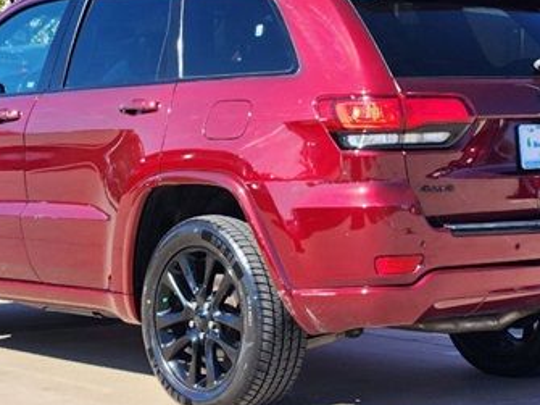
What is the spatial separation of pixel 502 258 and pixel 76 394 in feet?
6.82

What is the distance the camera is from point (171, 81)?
19.9 feet

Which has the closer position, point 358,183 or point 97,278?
point 358,183

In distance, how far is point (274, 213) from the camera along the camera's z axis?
5.51 meters

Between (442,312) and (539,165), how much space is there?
73cm

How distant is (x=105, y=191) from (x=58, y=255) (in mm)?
462

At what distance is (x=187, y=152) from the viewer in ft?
19.2

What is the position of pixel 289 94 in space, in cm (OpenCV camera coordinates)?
(8, -42, 554)

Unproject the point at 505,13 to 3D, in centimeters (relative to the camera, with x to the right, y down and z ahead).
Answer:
(100, -80, 606)

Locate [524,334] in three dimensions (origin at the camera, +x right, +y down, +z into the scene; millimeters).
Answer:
(1239, 642, 6970)

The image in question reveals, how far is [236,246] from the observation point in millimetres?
5678

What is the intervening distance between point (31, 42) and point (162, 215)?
1.33 metres

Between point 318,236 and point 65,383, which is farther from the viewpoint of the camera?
point 65,383

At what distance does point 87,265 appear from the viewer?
20.9 feet

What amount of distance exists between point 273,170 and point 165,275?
836 millimetres

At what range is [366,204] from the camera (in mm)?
5275

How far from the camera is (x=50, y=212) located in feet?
21.4

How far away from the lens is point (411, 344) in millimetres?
7971

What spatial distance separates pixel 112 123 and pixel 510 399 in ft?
7.12

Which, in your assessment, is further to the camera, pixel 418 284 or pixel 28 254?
pixel 28 254

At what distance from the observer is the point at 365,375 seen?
6.98 metres
